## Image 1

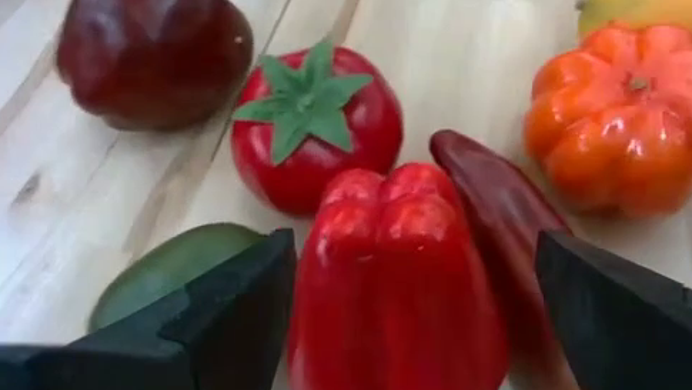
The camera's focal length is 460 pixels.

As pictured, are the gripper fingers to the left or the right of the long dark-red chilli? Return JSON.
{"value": "left"}
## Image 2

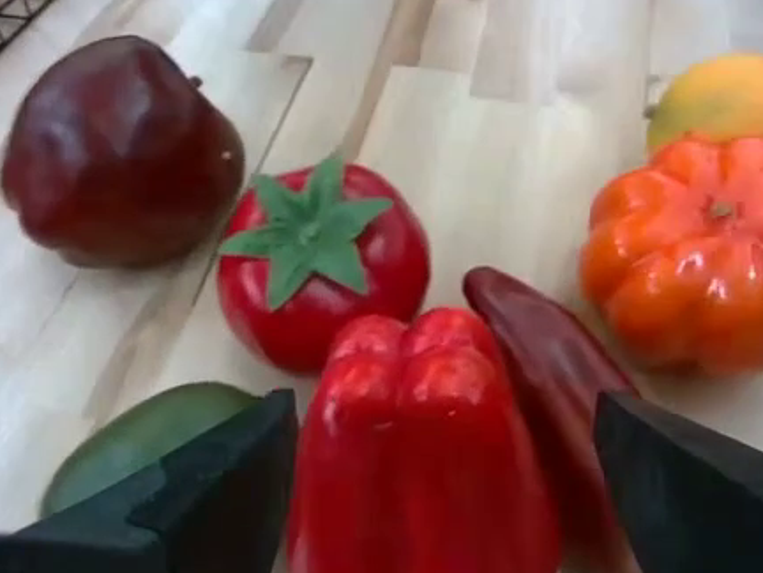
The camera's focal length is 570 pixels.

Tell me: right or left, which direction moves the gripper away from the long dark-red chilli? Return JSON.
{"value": "left"}
